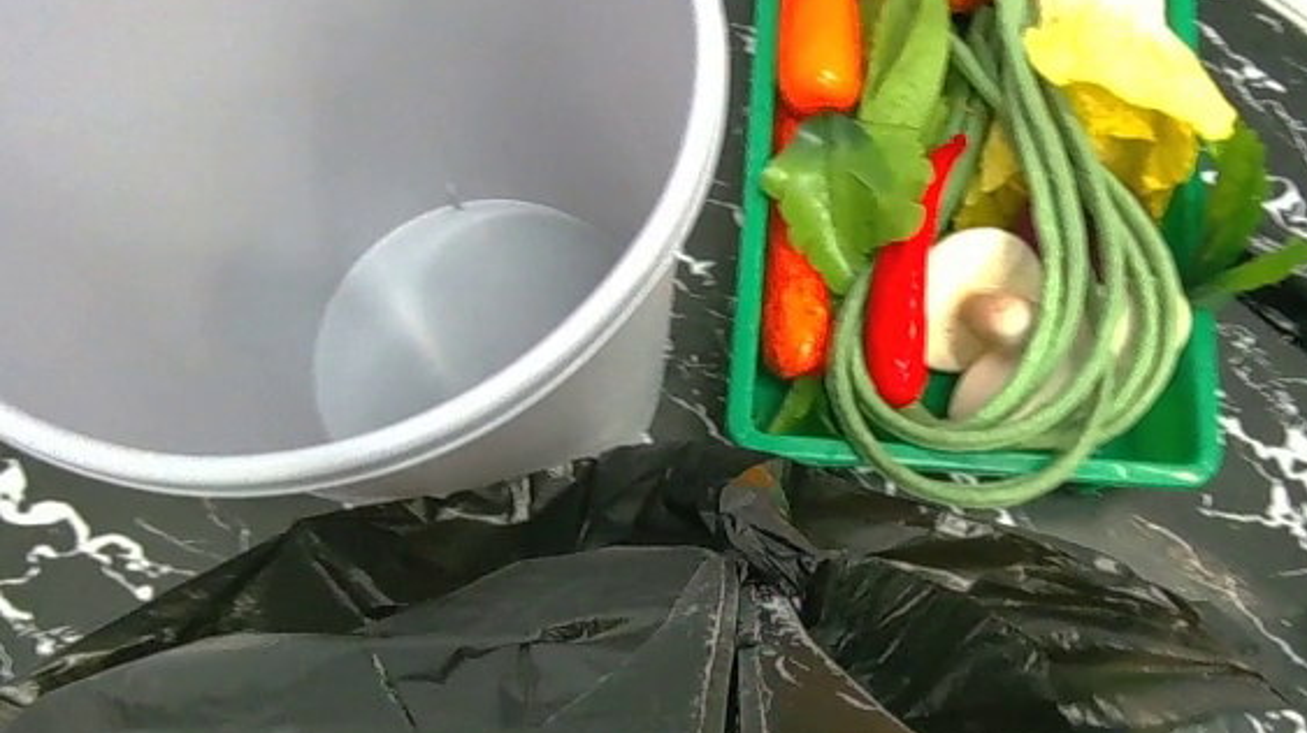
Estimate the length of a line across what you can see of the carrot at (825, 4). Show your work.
Actual size ≈ 4.1 cm
Edge pixels: (781, 4), (857, 4)
Size in pixels = 857 - 781 = 76 px
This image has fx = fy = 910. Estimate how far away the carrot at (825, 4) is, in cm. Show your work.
Distance = focal length × actual size / size in pixels = 910 × 4.1 / 76 = 49.1 cm
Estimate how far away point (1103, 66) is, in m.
0.434
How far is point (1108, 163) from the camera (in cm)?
50.0
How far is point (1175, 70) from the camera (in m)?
0.447
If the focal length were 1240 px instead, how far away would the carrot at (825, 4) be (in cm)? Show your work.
Distance = focal length × actual size / size in pixels = 1240 × 4.1 / 76 = 66.9 cm
